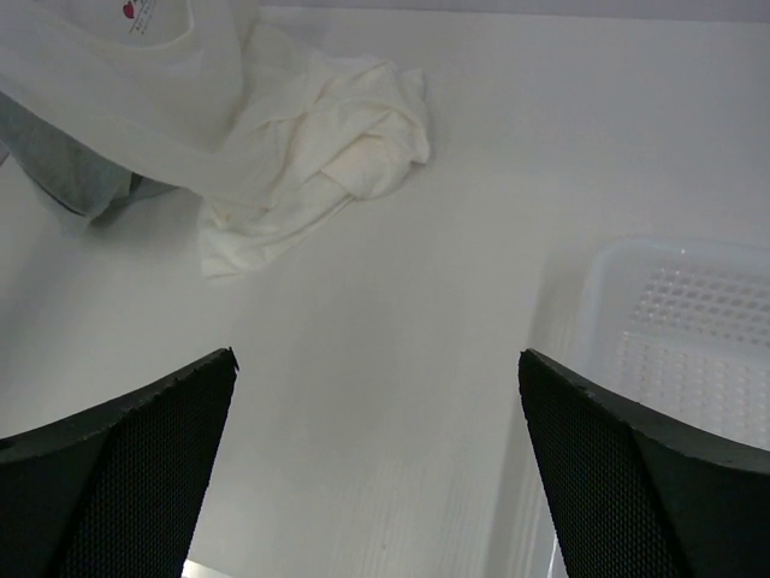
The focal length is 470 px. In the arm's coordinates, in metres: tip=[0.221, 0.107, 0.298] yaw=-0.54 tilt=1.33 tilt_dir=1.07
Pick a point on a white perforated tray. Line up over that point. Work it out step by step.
White perforated tray: at (674, 325)
Spot straight below the gripper: (430, 462)
Error right in the picture: about 0.213 m
Error up in the picture: about 0.101 m
Picture right, in the arm's axes = (cos(yaw), sin(yaw)) = (cos(-0.54), sin(-0.54)) = (0.858, -0.514)
Picture up, in the arm's axes = (-sin(yaw), cos(yaw)) = (0.514, 0.858)
Move = error right * picture right + error up * picture up = 0.213 * (0.858, -0.514) + 0.101 * (0.514, 0.858) = (0.235, -0.023) m
Target = tip + move = (0.221, 0.107) + (0.235, -0.023) = (0.456, 0.084) m
Distance to move = sqrt(0.235^2 + (-0.023)^2) = 0.236 m
Lined up to begin with (within 0.02 m)? 0.236 >= 0.02, so no
